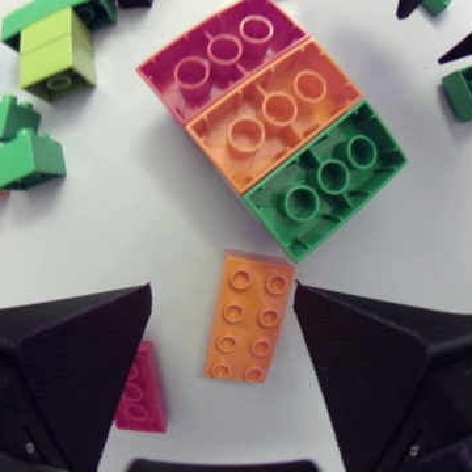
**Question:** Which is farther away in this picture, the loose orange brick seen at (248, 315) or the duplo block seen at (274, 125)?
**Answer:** loose orange brick

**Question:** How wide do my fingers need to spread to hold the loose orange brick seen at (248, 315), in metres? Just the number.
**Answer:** 0.030

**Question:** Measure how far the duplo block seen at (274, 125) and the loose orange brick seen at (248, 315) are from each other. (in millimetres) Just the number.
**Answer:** 82

